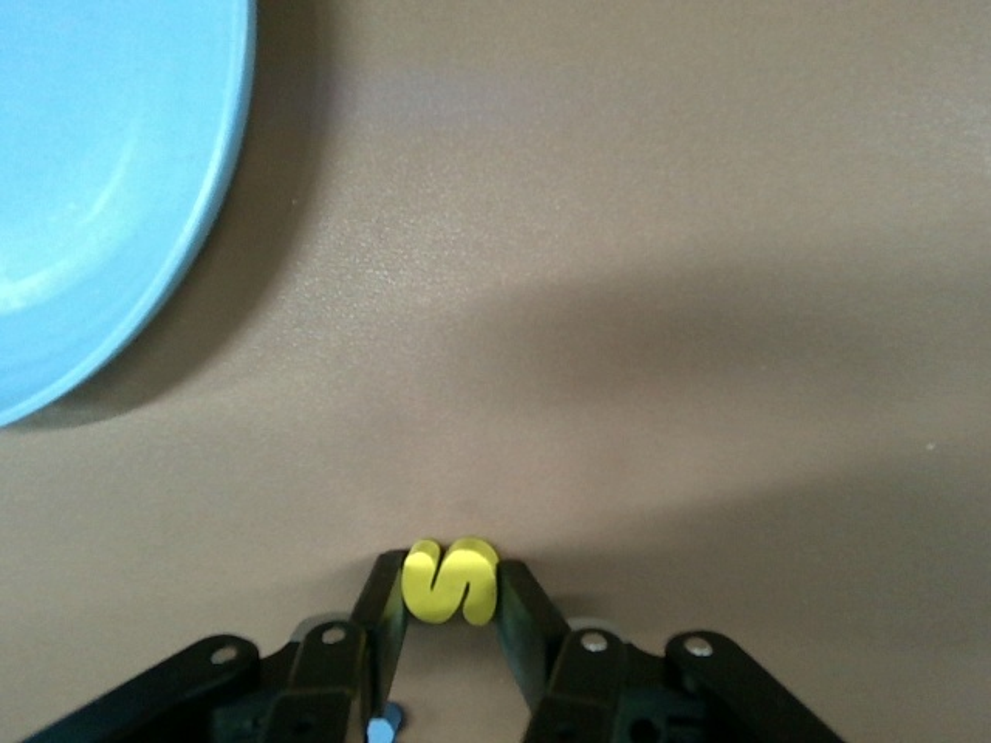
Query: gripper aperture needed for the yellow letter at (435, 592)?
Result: Maybe 2.3 centimeters.
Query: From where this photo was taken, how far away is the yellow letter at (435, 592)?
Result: The depth is 14.5 centimeters.
